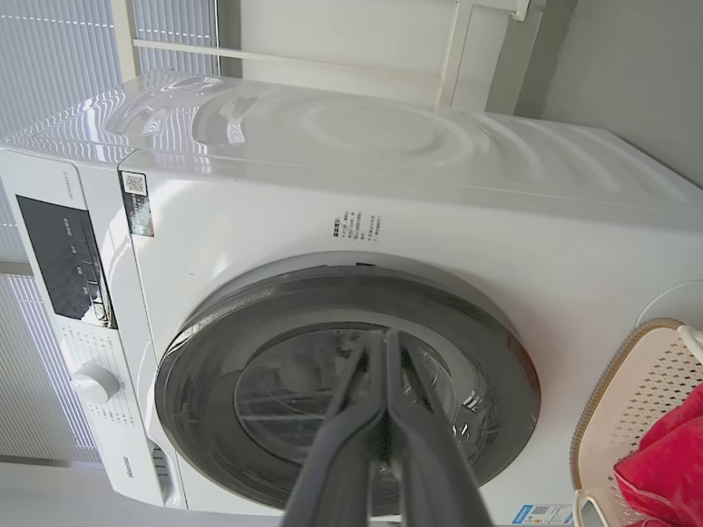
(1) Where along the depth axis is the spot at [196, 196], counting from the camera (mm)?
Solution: 455 mm.
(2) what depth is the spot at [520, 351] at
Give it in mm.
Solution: 461 mm.
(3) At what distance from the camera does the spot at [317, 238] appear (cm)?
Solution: 46.2 cm.
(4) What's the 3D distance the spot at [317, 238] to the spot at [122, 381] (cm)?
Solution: 32.6 cm.
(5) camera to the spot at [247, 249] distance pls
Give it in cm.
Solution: 47.1 cm.
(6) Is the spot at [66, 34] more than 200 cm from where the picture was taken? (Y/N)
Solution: N.
